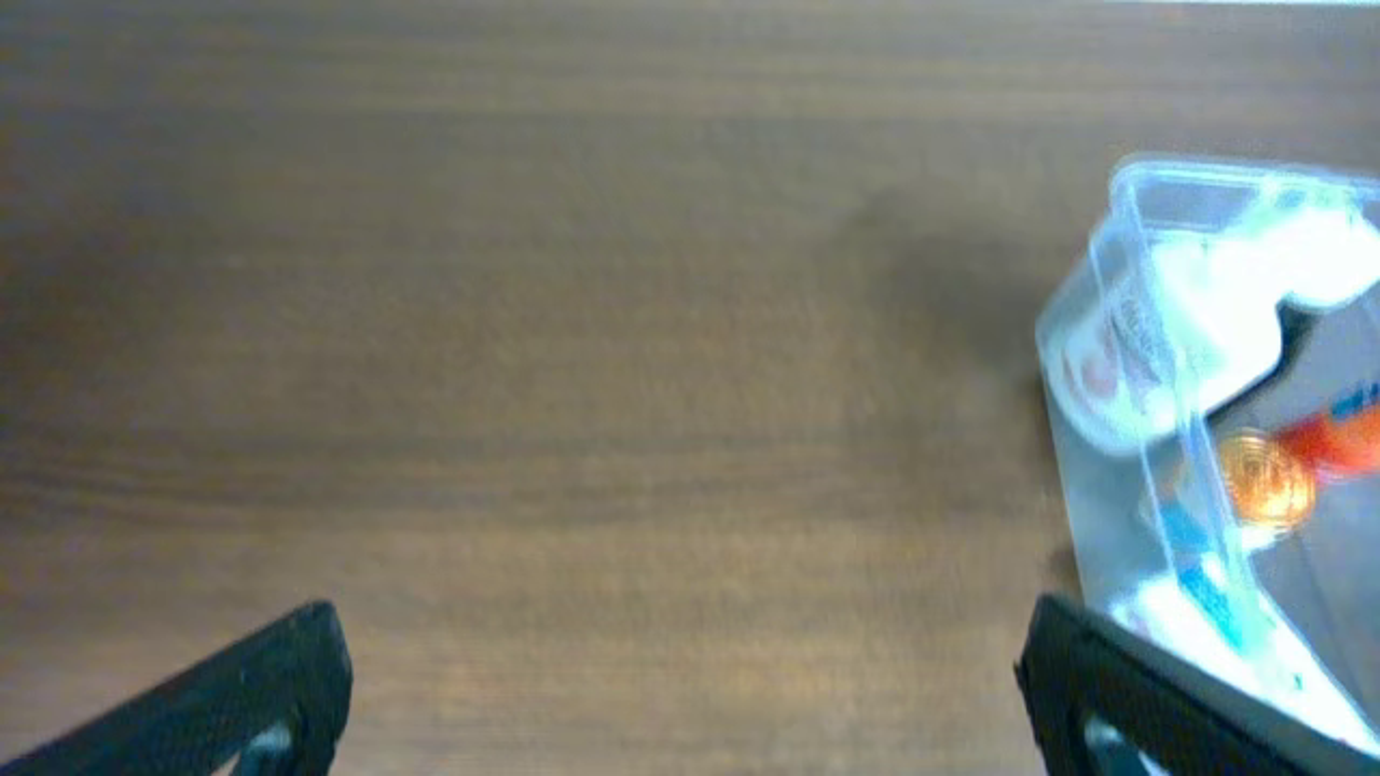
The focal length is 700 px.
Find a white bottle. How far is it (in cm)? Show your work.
Location: (1180, 330)
Opposite edges: (1154, 244), (1264, 374)
Apparent span = sqrt((1264 - 1154)^2 + (374 - 244)^2) = 170 px
Real span: about 6.4 cm
Distance from the camera = focal length * real span / apparent span = 700 * 6.4 / 170 = 26.4 cm
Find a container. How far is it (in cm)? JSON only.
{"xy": [1234, 248], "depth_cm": 25.8}
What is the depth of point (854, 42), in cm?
50.3
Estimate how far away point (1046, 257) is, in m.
0.41
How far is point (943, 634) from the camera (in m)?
0.30
